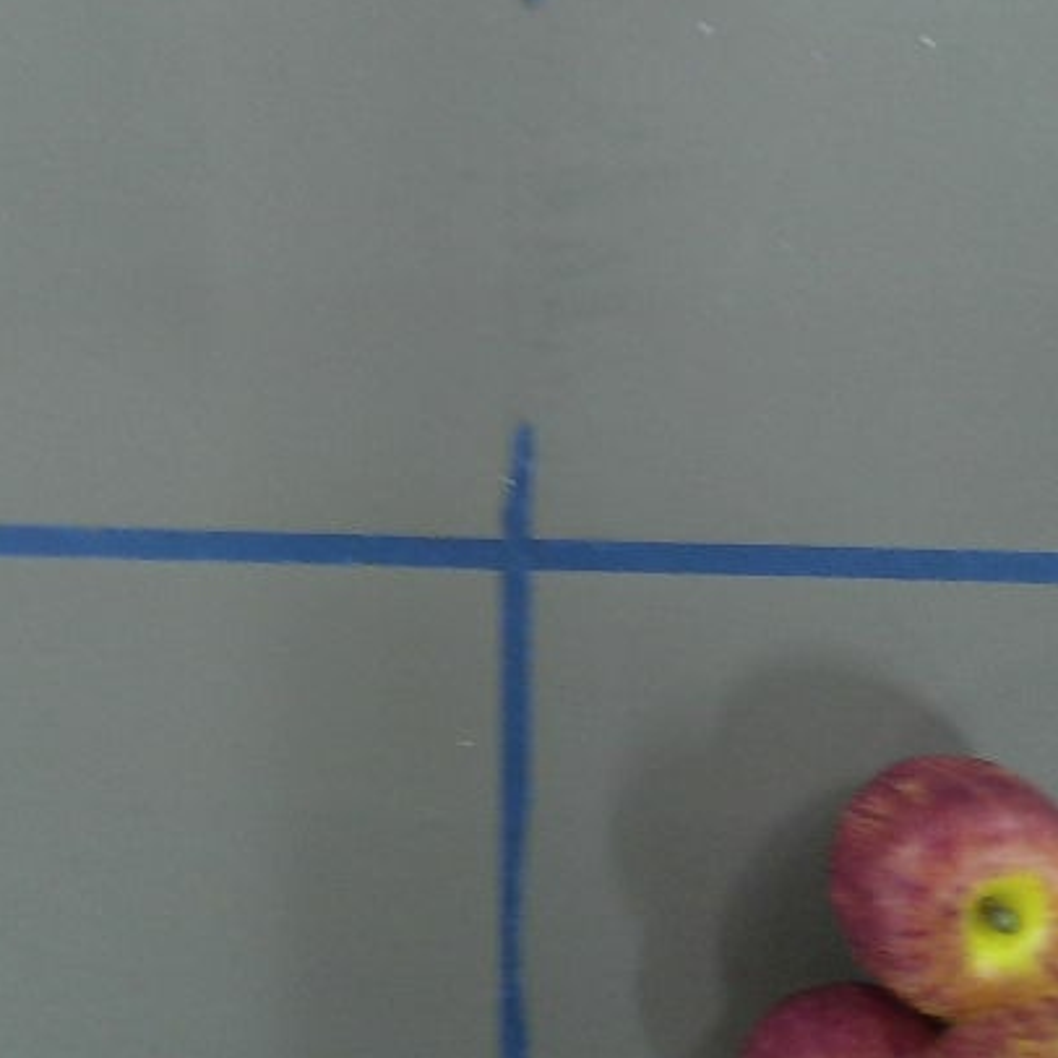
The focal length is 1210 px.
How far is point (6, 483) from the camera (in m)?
0.381
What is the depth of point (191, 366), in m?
0.380
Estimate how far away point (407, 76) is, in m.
0.380
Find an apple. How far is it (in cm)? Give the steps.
Location: (968, 887)
Edge pixels: (942, 757), (992, 1008)
Apparent span = sqrt((992 - 942)**2 + (1008 - 757)**2) = 256 px
True span ~ 6.6 cm
Depth = focal length * true span / apparent span = 1210 * 6.6 / 256 = 31.2 cm
